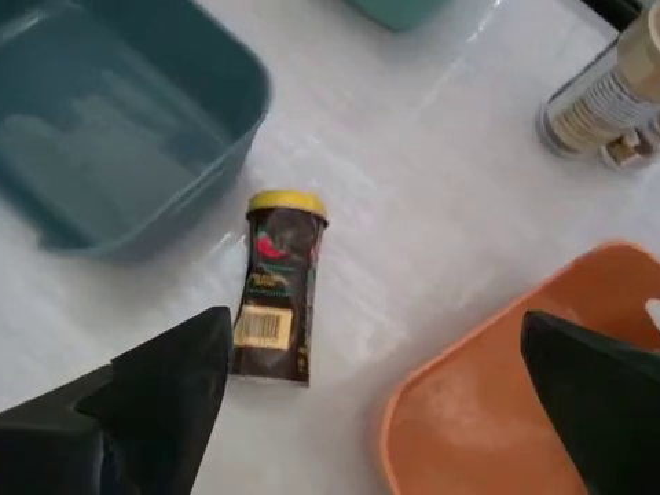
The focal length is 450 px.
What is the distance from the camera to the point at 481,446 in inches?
11.07

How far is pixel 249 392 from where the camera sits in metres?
0.27

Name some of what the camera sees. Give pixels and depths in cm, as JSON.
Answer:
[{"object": "yellow-lidded jar", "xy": [278, 286], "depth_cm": 24.2}]

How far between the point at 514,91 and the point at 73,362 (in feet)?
1.24

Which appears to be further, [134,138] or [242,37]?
[242,37]

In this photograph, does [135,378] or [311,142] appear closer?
[135,378]

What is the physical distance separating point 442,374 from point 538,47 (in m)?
0.30

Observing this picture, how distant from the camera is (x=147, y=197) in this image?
28.2 cm

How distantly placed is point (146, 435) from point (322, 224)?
0.20 m

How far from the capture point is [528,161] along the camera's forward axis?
1.157ft

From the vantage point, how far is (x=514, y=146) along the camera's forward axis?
354 mm

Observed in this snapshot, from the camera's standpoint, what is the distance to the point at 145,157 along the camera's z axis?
0.29 meters

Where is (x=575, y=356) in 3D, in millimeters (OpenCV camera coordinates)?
(48, 21, 85)

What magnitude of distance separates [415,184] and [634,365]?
10.33 inches

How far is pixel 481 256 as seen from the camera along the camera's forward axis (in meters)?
0.32

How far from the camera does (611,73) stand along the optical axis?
285 mm

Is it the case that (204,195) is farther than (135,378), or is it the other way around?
(204,195)

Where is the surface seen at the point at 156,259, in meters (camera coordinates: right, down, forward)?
(-0.107, 0.007, 0.277)
